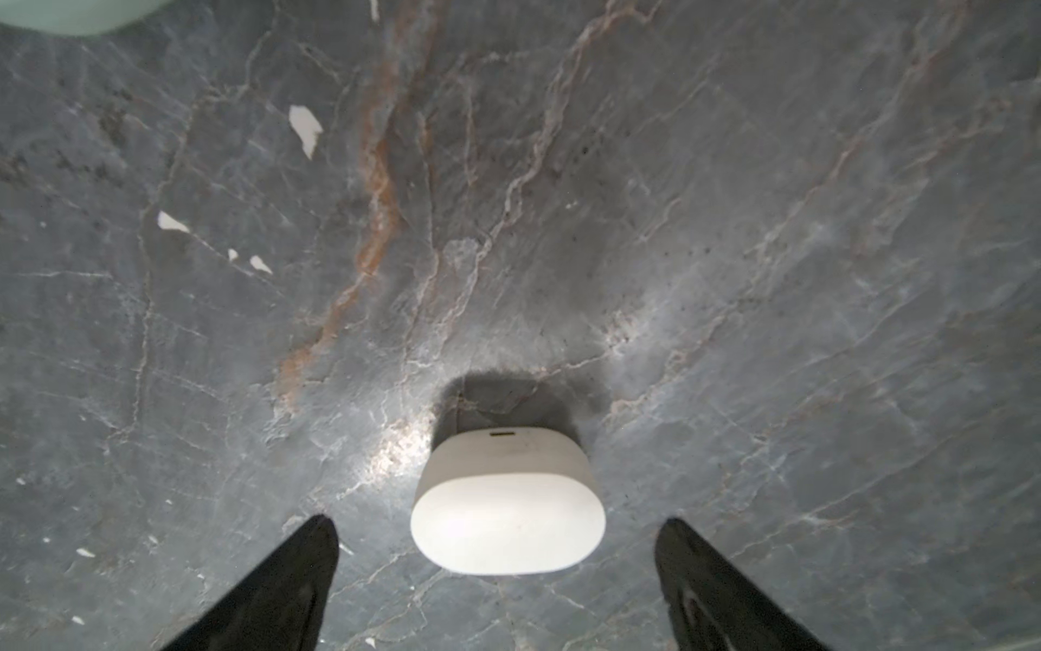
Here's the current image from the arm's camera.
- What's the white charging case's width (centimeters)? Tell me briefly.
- Width-wise, the white charging case comes in at 5.5cm.
